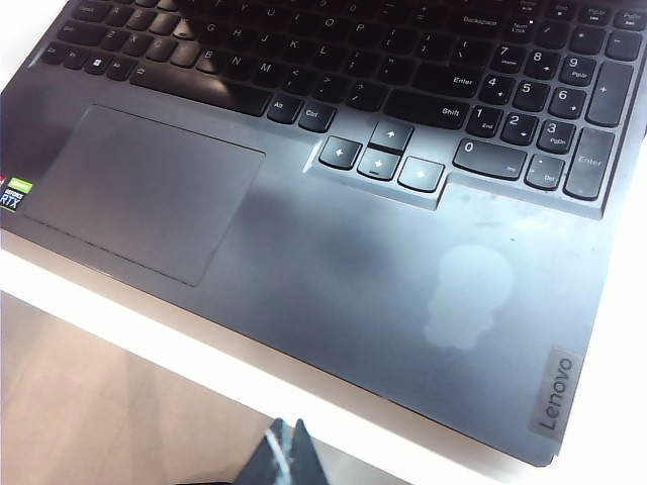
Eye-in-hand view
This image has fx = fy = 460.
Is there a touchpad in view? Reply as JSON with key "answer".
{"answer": "yes"}
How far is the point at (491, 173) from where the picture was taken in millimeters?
204 mm
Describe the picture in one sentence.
An open grey Lenovo laptop with a black keyboard sits on a white surface, with the dark tip of a gripper at the bottom edge.
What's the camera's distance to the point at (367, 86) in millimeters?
236 mm
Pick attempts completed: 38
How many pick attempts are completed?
38 pick attempts
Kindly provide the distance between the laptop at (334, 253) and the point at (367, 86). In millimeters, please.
92 mm
